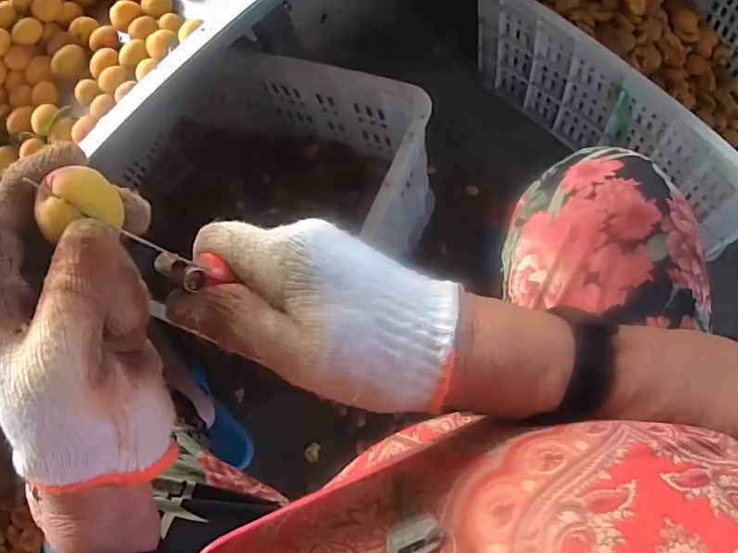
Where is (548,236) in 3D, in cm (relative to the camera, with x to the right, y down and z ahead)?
(12.7, -3.0, 39.1)

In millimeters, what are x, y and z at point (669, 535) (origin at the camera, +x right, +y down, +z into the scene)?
(103, 83, 158)

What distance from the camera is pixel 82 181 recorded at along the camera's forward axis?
0.641 feet

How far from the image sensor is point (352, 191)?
80.4 cm

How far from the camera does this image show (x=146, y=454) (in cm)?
21.3

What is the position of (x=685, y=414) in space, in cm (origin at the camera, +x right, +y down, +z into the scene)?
(14.7, 6.0, 22.9)

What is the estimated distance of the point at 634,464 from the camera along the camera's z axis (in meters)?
0.19

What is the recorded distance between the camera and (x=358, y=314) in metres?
0.22

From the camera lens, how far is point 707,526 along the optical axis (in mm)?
155

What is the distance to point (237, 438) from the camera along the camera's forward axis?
821 mm

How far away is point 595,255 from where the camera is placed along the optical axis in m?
0.36

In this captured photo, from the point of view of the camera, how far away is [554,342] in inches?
9.28
